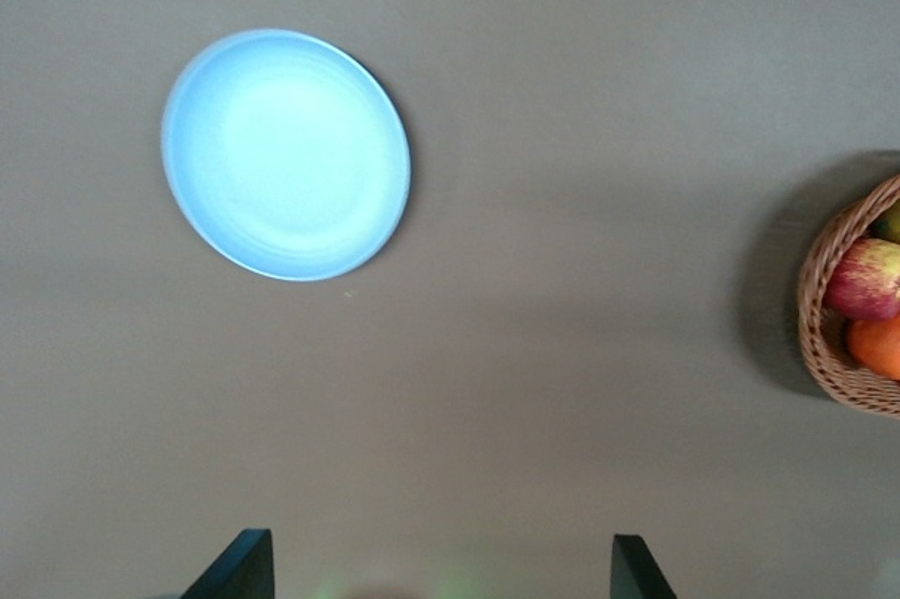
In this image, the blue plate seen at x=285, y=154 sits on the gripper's left.
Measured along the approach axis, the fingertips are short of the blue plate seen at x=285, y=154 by 0.35 m.
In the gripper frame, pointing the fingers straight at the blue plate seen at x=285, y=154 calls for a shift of 0.16 m left and 0.20 m up.
